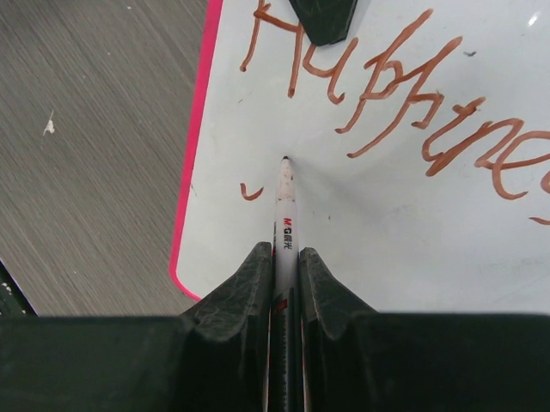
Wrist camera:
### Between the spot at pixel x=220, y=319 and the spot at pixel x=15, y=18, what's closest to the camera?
spot at pixel x=220, y=319

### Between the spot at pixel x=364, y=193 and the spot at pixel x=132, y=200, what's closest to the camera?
spot at pixel x=364, y=193

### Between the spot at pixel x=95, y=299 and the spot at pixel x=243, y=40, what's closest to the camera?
spot at pixel x=243, y=40

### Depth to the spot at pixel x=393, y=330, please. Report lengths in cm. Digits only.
3.3

